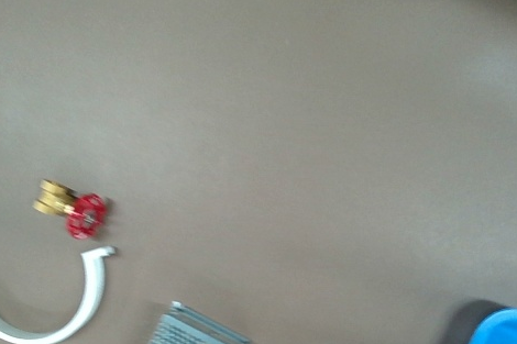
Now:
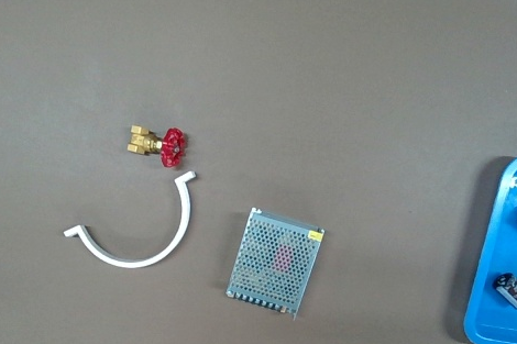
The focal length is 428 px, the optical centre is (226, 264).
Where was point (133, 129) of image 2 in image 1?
[43, 184]
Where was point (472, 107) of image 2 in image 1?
[458, 234]
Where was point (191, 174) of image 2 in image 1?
[106, 250]
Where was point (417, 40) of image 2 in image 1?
[405, 142]
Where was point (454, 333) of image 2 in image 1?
out of view
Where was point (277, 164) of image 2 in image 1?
[212, 256]
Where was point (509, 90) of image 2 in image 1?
[507, 223]
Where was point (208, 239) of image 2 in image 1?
[117, 326]
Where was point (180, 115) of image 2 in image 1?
[107, 177]
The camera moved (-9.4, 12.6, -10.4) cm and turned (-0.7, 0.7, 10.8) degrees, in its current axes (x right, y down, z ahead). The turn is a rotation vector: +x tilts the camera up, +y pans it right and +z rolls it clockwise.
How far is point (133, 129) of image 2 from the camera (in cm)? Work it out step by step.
In image 1: (43, 184)
Lens distortion: small
Corrected for the turn = (43, 184) rotated by (0.7, -0.7, -10.8) degrees = (24, 215)
Shift in x = 24 - 133 = -109 px
Pixels from centre = 24 - 226 = -202 px
Depth = (focal length * move right - pixels from centre * move ahead) / shift = (428 * (-9.4) - (-202) * (-10.4)) / (-109) = (-4023.2 - 2100.8) / (-109) = -6124 / (-109) = 56.2 cm
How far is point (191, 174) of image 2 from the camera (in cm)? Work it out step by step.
In image 1: (106, 250)
Lens distortion: small
Corrected for the turn = (106, 250) rotated by (0.7, -0.7, -10.8) degrees = (99, 268)
Shift in y = 268 - 174 = 94 px
Pixels from centre = 268 - 264 = 4 px
Depth = (focal length * move down - pixels from centre * move ahead) / shift = (428 * 12.6 - 4 * (-10.4)) / 94 = (5392.8 - (-41.6)) / 94 = 5434.4 / 94 = 57.8 cm
